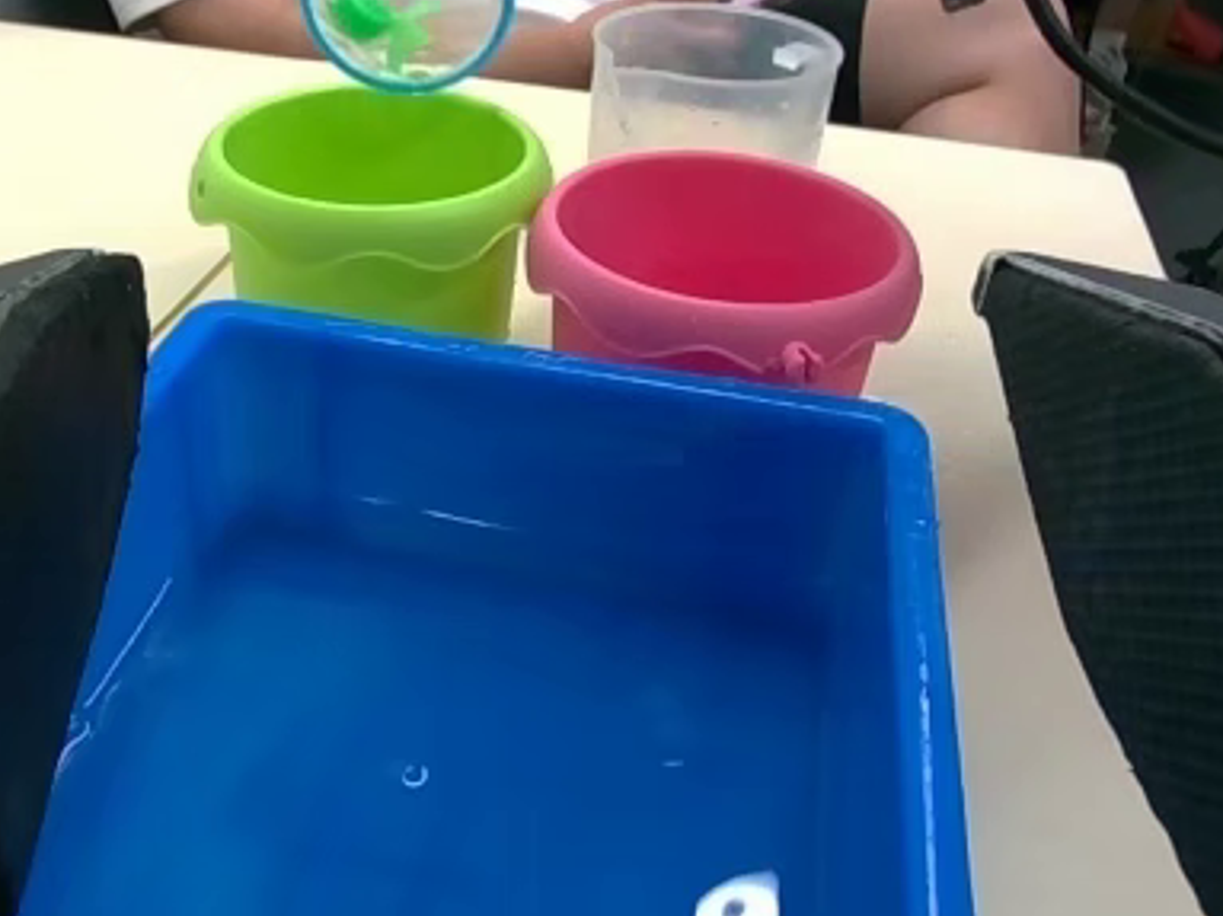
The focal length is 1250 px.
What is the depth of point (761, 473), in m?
0.309
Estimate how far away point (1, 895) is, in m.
0.069
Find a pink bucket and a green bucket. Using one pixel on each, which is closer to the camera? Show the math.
Pink bucket: at (694, 263), depth ≈ 40.9 cm
Green bucket: at (397, 231), depth ≈ 36.0 cm
Compare the depths: 36.0 < 40.9
Closer to the camera: green bucket
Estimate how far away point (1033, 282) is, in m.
0.092
